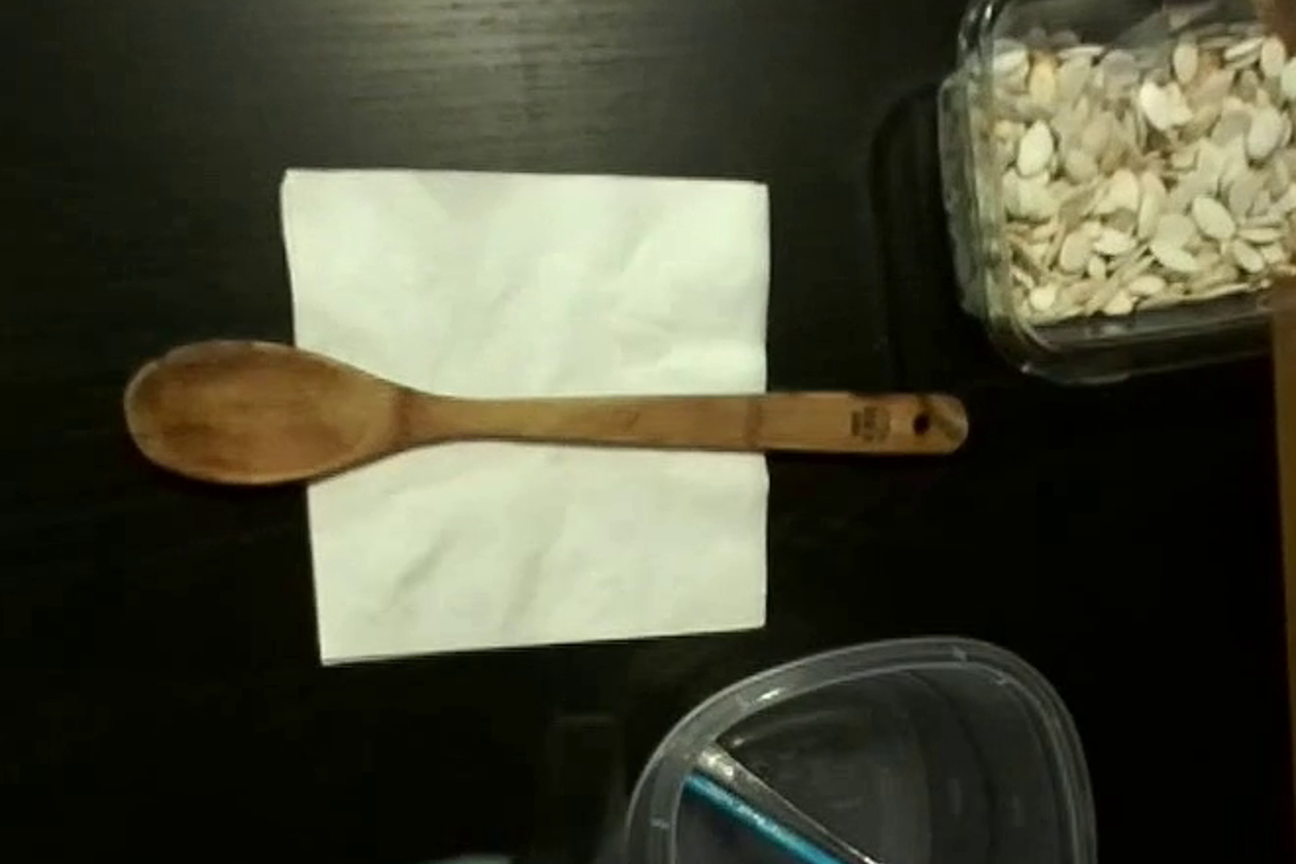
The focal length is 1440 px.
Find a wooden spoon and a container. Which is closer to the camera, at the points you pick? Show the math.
Wooden spoon: at (256, 413), depth: about 47.5 cm
Container: at (910, 737), depth: about 55.6 cm
Depths: 47.5 < 55.6
Answer: wooden spoon
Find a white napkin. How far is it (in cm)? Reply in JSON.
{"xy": [499, 285], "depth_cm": 49.9}
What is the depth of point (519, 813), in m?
0.526
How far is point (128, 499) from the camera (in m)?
0.471
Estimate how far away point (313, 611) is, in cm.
49.4
